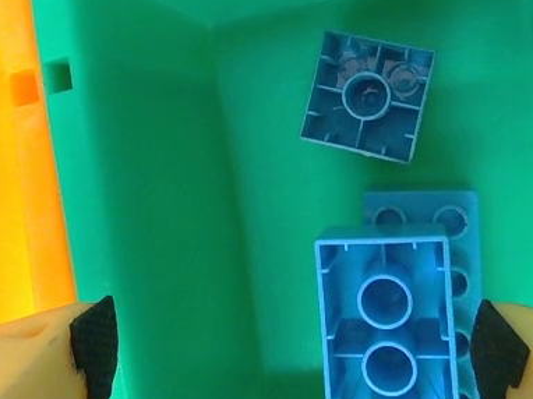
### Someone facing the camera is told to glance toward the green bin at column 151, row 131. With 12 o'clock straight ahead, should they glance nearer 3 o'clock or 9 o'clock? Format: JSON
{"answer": "3 o'clock"}

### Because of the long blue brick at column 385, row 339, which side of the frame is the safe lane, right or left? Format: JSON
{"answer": "left"}

